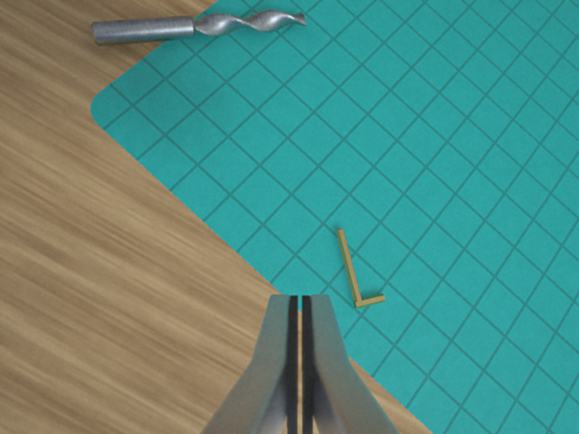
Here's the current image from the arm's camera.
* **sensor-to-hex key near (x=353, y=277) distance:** 0.21 meters.
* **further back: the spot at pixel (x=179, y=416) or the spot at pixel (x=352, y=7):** The spot at pixel (x=352, y=7).
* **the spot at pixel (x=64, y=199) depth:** 0.20 meters.
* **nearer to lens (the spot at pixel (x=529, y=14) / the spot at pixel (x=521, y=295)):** The spot at pixel (x=521, y=295).
